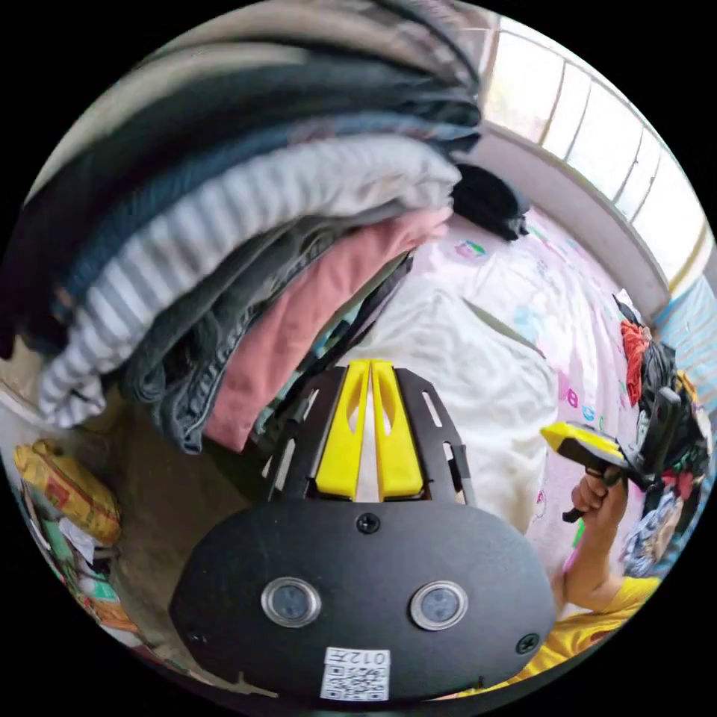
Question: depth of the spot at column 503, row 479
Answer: roughly 231 millimetres

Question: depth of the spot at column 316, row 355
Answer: roughly 275 millimetres

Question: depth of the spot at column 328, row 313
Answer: roughly 204 millimetres

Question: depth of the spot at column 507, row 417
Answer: roughly 276 millimetres

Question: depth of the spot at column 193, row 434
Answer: roughly 130 millimetres

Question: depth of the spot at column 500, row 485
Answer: roughly 228 millimetres

